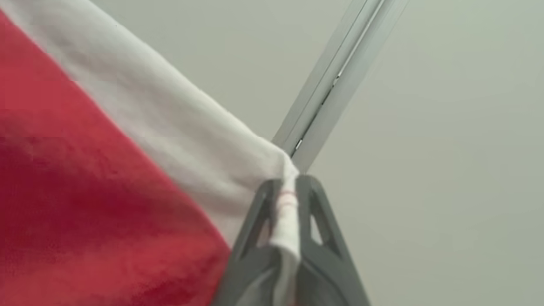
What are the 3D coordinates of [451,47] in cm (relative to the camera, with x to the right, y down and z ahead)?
(24.8, -14.6, 59.1)

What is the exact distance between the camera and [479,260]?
571 mm

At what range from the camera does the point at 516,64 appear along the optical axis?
1.861 feet

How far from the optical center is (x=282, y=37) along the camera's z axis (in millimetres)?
657

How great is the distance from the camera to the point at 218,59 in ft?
2.25

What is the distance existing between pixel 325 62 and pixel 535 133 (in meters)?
0.30

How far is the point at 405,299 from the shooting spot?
0.60m

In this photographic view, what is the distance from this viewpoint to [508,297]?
1.837 ft

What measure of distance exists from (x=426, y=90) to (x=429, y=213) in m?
0.17

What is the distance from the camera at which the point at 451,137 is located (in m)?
0.59

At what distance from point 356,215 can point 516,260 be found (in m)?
0.22

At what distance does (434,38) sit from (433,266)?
0.32 metres

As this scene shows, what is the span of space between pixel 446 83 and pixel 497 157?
121 mm

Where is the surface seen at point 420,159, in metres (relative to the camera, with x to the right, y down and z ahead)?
(0.207, 0.010, 0.598)

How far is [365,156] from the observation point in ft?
2.03

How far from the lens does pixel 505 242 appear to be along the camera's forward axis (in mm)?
564

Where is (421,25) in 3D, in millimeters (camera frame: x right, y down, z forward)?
(210, -180, 602)

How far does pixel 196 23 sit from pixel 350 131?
30.3 cm
